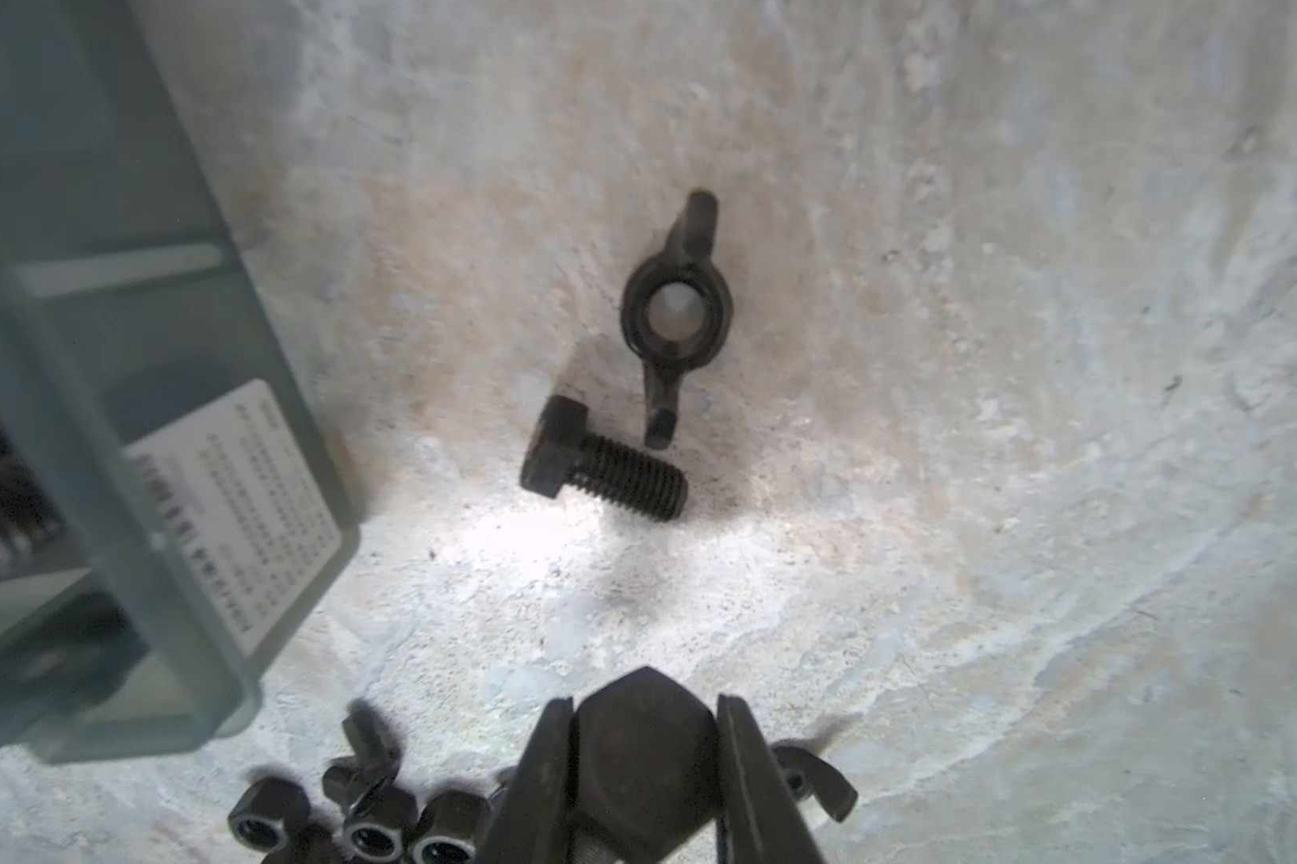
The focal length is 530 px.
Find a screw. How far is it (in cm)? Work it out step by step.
Pixel: (572, 456)
Endpoints: (532, 437), (686, 496)
Size in the image = sqrt((686 - 532)^2 + (496 - 437)^2) = 165 px
Physical size: about 3.2 cm
Distance from the camera = focal length * physical size / size in the image = 530 * 3.2 / 165 = 10.3 cm
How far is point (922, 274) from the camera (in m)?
0.097
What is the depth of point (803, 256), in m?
0.097
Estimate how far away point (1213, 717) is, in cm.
13.3
